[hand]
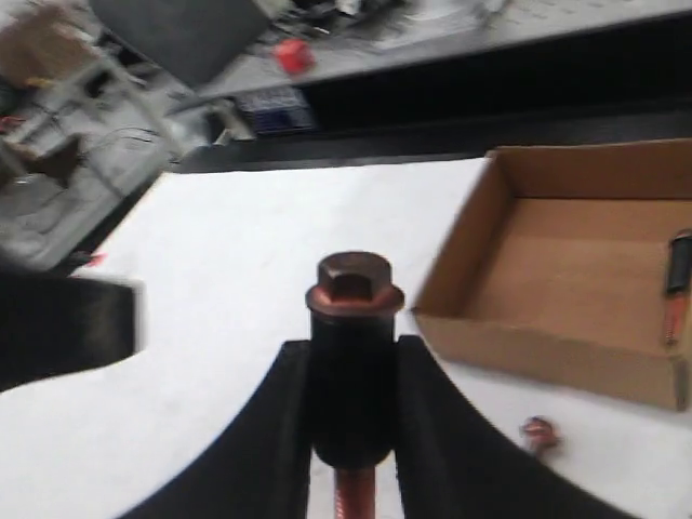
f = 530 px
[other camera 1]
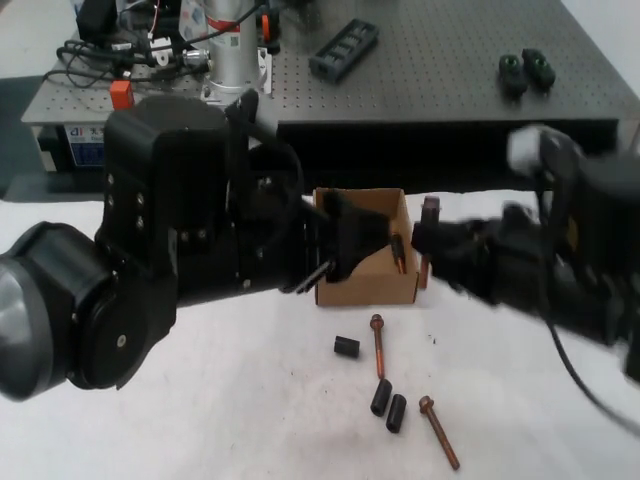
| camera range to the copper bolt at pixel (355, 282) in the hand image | 99 mm |
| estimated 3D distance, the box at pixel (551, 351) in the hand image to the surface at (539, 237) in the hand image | 133 mm |
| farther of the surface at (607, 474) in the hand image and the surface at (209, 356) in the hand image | The surface at (209, 356) in the hand image |
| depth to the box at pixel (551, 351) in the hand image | 282 mm |
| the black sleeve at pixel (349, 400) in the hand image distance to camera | 102 mm |
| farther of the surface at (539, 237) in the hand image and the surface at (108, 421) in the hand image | The surface at (108, 421) in the hand image |
